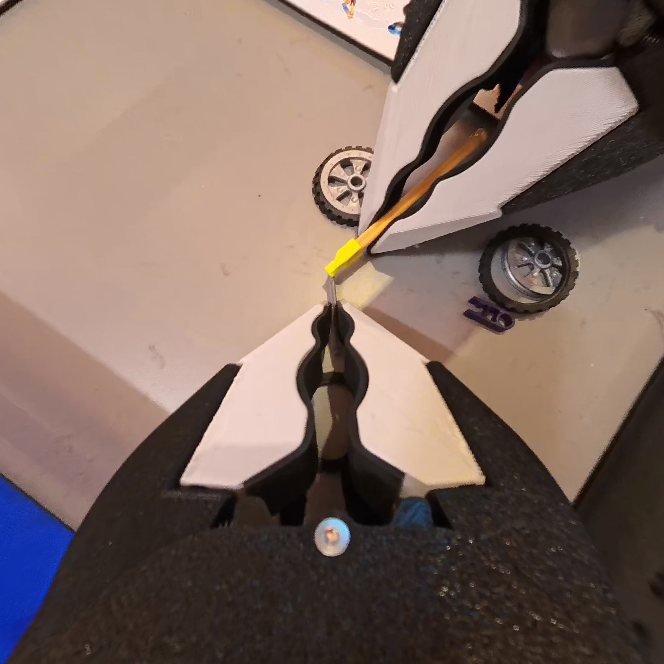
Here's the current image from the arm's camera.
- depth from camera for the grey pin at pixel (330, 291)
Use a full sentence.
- The grey pin at pixel (330, 291) has a depth from the camera of 6 inches.
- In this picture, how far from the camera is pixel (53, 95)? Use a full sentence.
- The image puts pixel (53, 95) at a depth of 7 inches.
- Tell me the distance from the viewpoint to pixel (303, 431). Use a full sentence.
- The scene depth at pixel (303, 431) is 3 inches.
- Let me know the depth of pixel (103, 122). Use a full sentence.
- The estimated depth of pixel (103, 122) from the camera is 7 inches.
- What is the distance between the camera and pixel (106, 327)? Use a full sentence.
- In camera coordinates, pixel (106, 327) has a depth of 6 inches.
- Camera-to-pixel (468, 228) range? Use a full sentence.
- The depth of pixel (468, 228) is 7 inches.
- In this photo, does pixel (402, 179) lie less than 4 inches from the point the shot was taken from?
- No
